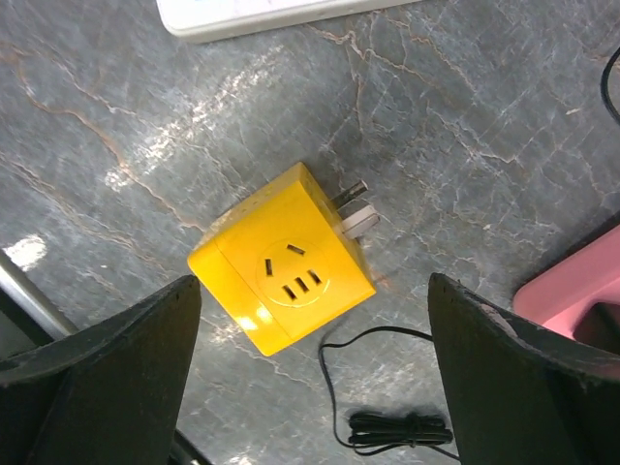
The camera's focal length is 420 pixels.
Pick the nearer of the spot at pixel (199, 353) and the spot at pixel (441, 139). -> spot at pixel (441, 139)
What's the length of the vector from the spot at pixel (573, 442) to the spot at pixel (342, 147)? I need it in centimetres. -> 17.2
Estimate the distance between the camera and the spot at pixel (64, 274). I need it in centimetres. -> 23.8
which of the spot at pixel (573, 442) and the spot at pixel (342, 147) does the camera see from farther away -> spot at pixel (342, 147)
